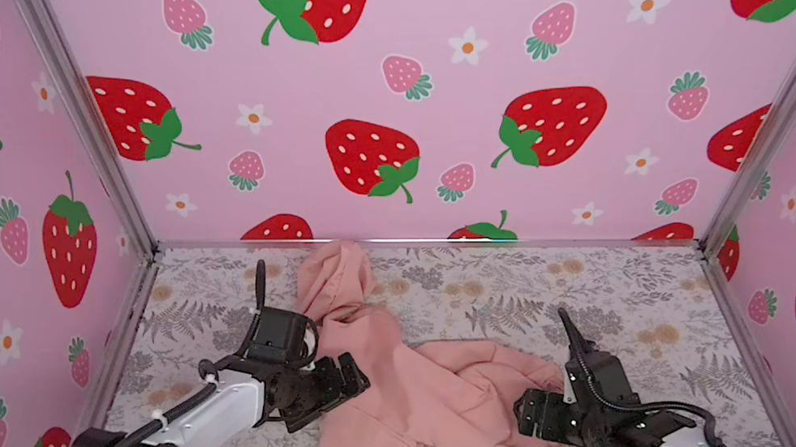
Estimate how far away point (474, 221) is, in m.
1.24
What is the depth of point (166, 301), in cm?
114.9
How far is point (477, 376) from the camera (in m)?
0.97
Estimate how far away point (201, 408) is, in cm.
57.1
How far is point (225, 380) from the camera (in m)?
0.64
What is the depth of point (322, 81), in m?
1.00
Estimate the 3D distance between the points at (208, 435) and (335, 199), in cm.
68.6
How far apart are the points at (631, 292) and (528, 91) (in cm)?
44.0
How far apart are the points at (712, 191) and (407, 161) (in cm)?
61.3
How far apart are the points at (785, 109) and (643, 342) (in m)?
0.46
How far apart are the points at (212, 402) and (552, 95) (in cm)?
78.2
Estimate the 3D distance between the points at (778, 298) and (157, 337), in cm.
113.2
